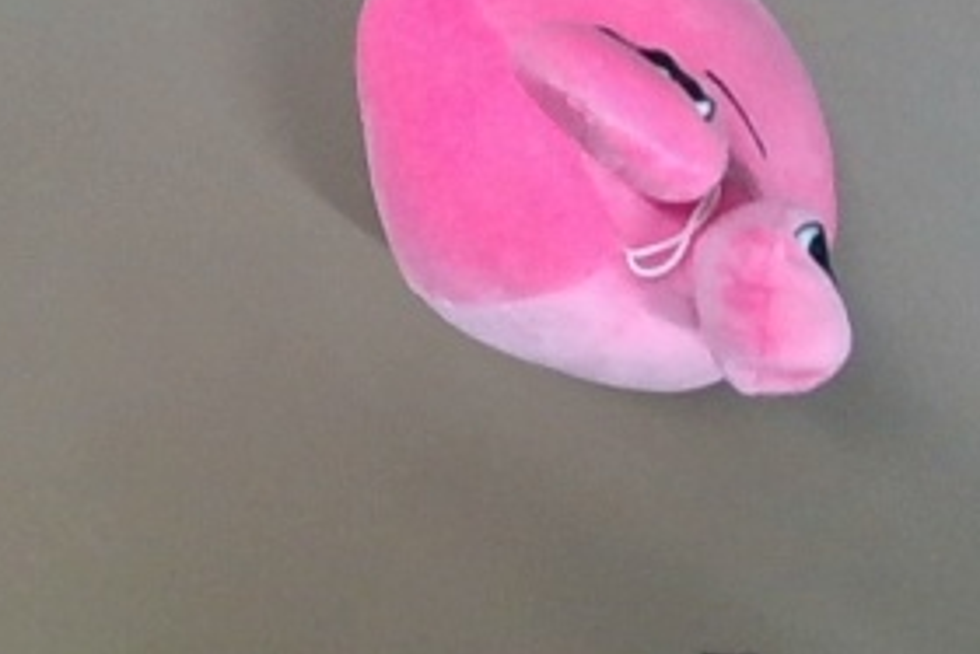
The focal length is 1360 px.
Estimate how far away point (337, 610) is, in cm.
59.2
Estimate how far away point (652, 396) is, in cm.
55.0
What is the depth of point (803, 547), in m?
0.559
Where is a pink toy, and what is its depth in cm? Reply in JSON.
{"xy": [593, 113], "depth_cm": 34.3}
